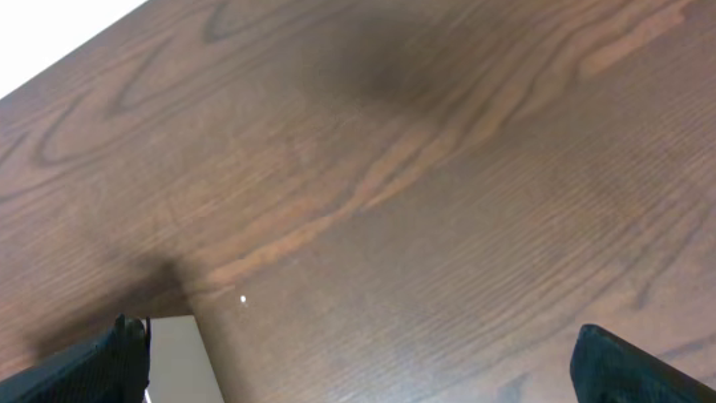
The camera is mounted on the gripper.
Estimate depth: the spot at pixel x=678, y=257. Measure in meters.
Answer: approx. 0.331 m
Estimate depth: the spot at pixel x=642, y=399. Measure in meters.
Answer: approx. 0.072 m
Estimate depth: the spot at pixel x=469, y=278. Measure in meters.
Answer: approx. 0.361 m
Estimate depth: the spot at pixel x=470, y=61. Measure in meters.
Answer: approx. 0.398 m
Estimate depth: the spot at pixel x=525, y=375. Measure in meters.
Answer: approx. 0.338 m
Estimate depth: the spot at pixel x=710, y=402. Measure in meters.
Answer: approx. 0.062 m
